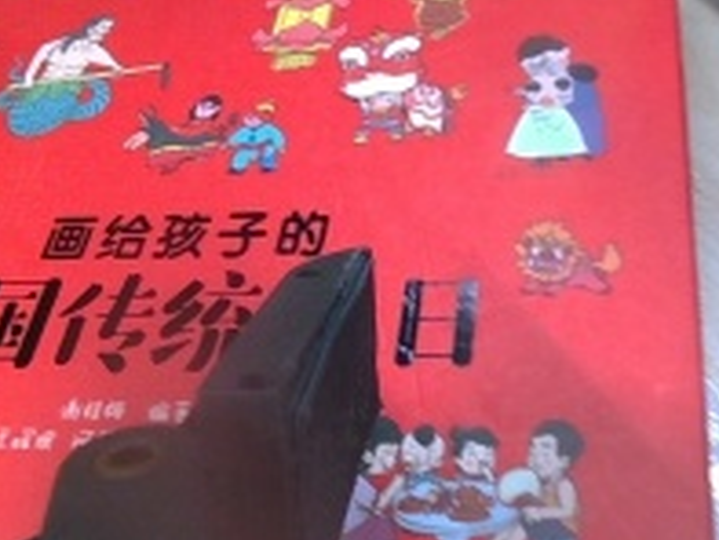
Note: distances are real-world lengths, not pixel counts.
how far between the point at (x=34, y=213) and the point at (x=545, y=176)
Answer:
93 millimeters
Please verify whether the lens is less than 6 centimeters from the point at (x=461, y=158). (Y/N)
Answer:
N
